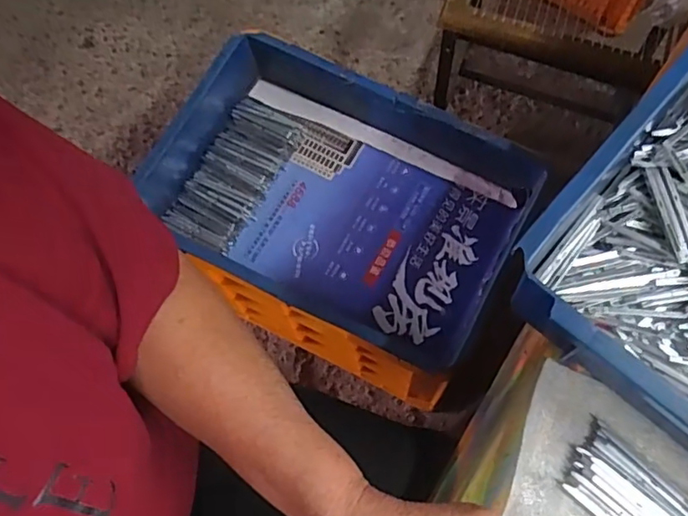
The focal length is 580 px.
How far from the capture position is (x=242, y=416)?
305 millimetres

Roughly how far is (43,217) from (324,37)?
96.0 centimetres

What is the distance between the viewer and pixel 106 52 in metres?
1.09

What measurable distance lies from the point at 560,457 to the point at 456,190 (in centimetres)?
42.8

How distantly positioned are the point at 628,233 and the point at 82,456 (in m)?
0.36

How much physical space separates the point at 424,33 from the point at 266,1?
29.6cm

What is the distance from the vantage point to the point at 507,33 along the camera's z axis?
76.8 centimetres

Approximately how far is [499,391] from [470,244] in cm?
31.3

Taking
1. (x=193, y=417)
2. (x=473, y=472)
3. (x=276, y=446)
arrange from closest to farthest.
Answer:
(x=276, y=446) → (x=193, y=417) → (x=473, y=472)

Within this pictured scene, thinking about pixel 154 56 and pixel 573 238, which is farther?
pixel 154 56

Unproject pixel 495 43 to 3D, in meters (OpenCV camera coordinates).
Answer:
(0.205, -0.279, 0.790)

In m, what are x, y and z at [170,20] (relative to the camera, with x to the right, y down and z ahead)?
(-0.297, -0.408, 1.104)

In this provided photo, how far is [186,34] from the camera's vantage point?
3.613ft

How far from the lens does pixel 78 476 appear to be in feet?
0.82

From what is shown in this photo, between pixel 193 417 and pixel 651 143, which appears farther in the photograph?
pixel 651 143

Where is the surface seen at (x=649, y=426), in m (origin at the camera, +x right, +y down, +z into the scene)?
(0.211, 0.116, 0.371)

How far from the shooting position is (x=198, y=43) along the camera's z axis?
1100 mm

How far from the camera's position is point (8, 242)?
0.22 metres

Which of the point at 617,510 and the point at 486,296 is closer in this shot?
the point at 617,510

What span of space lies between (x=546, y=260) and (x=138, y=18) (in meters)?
0.96

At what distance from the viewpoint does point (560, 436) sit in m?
0.37

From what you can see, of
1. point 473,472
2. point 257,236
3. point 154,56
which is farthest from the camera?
point 154,56

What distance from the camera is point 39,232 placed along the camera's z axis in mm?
240
